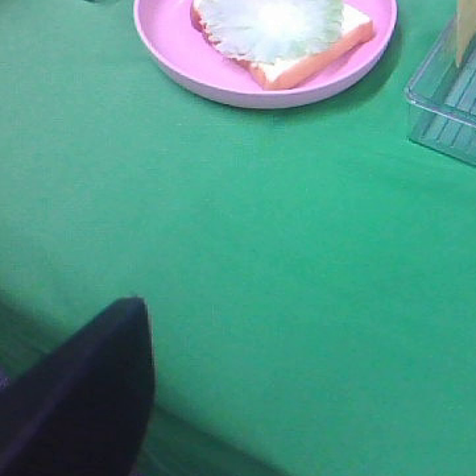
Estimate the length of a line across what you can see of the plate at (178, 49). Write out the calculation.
Physical span ≈ 20.1 cm
Edge pixels: (135, 18), (396, 18)
Span in the image = 396 - 135 = 261 px
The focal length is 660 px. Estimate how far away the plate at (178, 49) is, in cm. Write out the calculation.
Distance from the camera = focal length * physical span / span in the image = 660 * 20.1 / 261 = 50.8 cm
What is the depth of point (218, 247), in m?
0.407
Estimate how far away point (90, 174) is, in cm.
44.2
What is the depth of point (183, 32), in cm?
52.8
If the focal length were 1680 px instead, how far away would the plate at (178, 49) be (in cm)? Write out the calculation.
Distance from the camera = focal length * physical span / span in the image = 1680 * 20.1 / 261 = 129.4 cm
